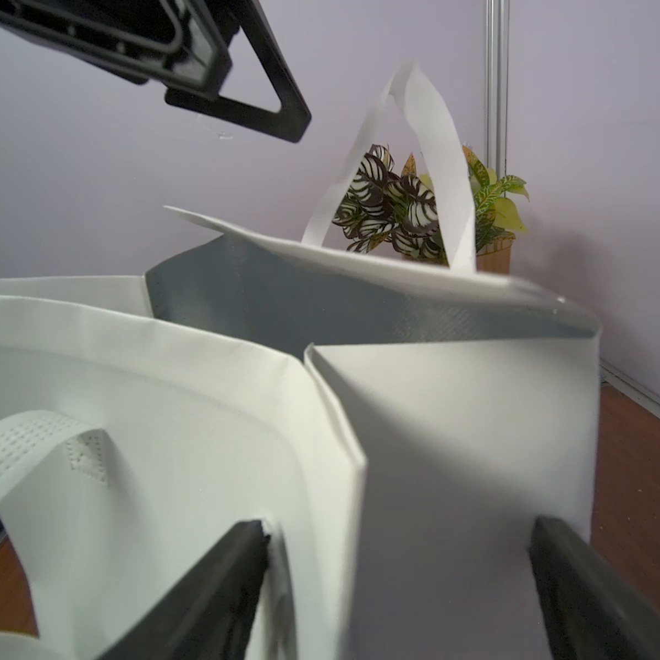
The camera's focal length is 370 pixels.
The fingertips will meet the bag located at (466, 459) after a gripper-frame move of 1.9 cm to the right, 2.6 cm up and 0.1 cm forward.
